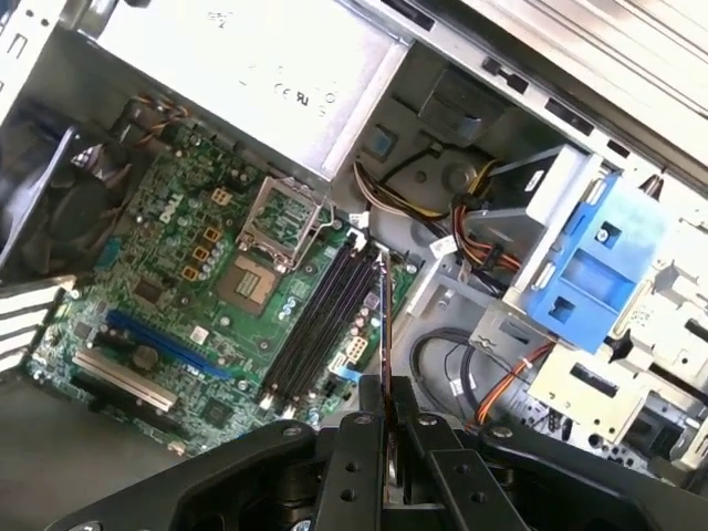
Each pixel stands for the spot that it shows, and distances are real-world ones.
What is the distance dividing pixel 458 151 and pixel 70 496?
0.383 meters

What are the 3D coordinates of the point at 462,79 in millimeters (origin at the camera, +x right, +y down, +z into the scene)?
(53, -95, 215)

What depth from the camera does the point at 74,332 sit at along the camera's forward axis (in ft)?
1.184

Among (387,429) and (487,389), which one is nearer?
(387,429)

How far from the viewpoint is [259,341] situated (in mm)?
370

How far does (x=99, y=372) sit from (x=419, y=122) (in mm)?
335

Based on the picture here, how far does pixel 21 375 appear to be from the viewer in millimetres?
361

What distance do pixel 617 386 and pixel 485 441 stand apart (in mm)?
167

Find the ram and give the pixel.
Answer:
(386, 331)

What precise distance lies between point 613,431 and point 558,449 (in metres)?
0.168

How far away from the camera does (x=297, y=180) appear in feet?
1.083

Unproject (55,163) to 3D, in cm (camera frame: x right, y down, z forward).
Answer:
(-14.5, -5.2, 21.0)

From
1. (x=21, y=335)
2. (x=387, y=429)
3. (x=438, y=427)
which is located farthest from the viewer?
(x=21, y=335)

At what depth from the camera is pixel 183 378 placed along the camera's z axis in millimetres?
370

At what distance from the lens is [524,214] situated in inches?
8.83

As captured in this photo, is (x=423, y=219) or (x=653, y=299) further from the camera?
(x=423, y=219)

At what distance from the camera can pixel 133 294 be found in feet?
1.183

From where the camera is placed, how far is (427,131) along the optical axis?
369 mm
